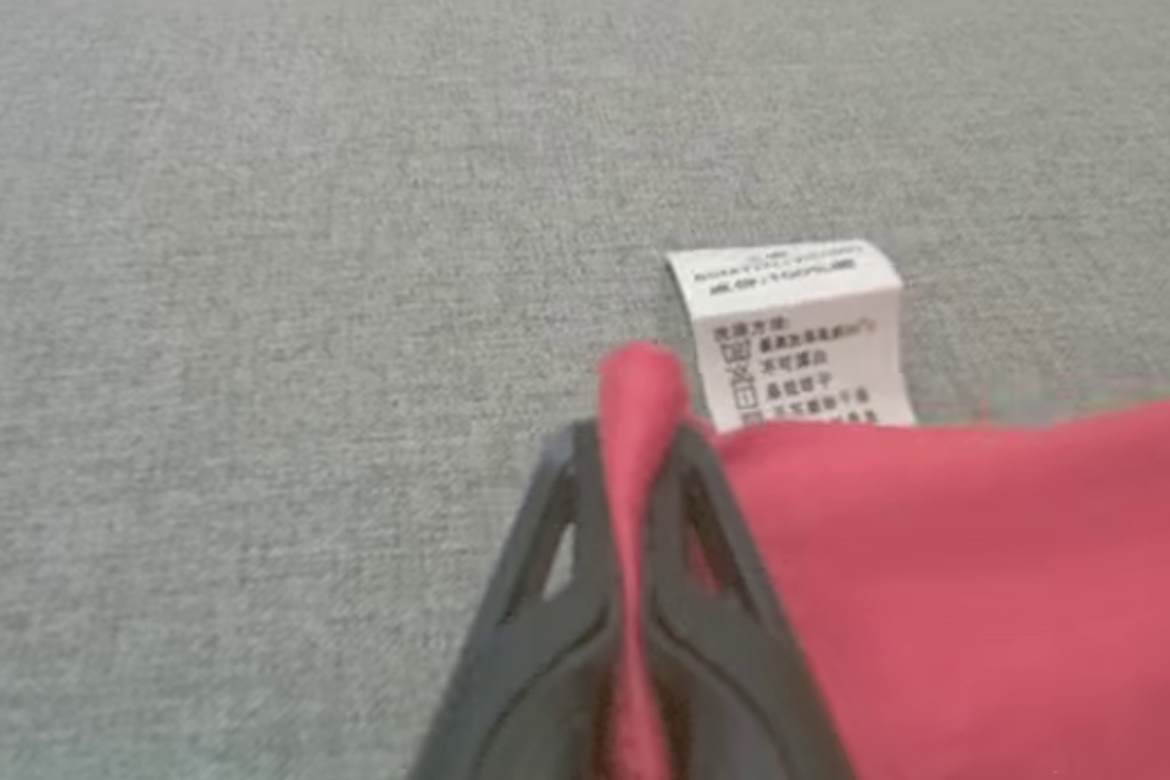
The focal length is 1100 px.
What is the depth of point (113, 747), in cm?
10.5
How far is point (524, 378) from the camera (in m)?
0.139
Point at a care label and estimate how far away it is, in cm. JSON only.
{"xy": [791, 329], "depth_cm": 13.8}
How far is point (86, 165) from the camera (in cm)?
16.8
